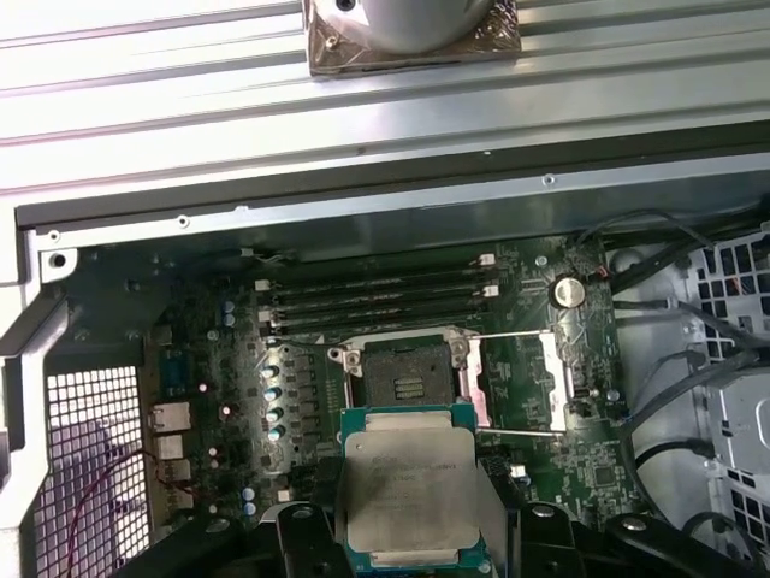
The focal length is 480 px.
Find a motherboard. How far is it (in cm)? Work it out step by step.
Position in the image: (273, 346)
Opposite edges: (158, 399), (621, 380)
Size in pixels = sqrt((621 - 158)^2 + (399 - 380)^2) = 463 px
Physical size ≈ 30.3 cm
Distance = focal length * physical size / size in pixels = 480 * 30.3 / 463 = 31.4 cm
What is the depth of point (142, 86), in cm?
36.6
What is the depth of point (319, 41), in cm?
35.3
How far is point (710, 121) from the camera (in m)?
0.342
